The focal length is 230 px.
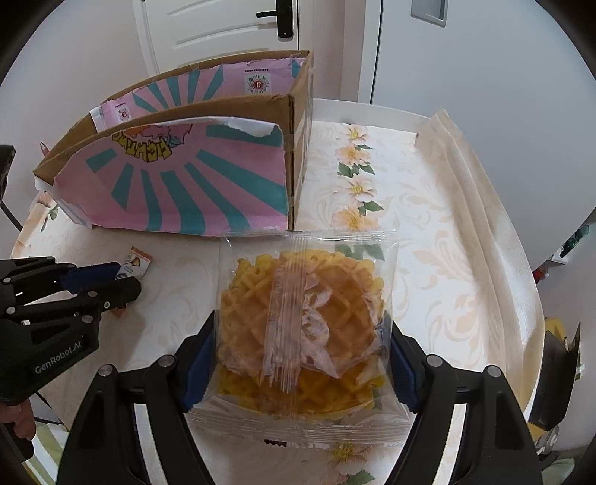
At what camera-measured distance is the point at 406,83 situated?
0.684ft

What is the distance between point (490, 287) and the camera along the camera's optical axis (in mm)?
122

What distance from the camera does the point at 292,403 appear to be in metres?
0.082

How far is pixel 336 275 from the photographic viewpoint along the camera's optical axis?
0.363ft

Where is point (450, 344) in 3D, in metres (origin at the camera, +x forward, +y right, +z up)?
(0.118, 0.101, -0.059)

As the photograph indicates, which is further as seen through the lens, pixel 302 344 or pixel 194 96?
pixel 194 96

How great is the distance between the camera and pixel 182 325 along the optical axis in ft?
0.429

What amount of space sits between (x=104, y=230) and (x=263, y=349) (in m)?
0.224

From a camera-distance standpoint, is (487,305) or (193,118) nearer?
(193,118)

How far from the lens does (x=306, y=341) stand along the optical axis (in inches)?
3.62

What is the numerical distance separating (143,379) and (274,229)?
0.376 ft

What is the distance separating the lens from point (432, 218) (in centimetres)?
17.6

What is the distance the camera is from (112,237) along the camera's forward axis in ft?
0.566

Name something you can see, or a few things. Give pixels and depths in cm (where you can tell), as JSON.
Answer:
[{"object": "counter", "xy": [372, 123], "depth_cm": 24.1}, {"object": "black handle", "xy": [282, 16]}, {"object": "white panelled door", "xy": [209, 26]}]

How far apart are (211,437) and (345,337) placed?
98mm

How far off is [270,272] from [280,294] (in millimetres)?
14

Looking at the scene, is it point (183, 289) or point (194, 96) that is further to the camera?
point (194, 96)

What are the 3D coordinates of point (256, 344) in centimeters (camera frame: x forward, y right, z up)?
(9.3, -1.8, -3.9)
